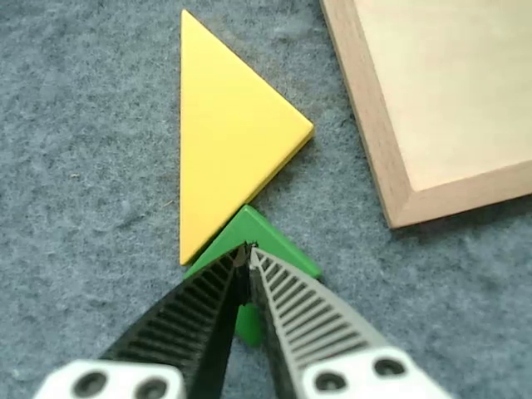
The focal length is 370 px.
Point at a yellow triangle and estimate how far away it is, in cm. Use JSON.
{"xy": [241, 130], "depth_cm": 13.7}
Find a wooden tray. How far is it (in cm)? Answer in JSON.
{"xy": [436, 71], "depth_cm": 13.3}
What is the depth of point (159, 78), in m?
0.155
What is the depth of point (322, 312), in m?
0.092
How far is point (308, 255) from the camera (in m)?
0.138
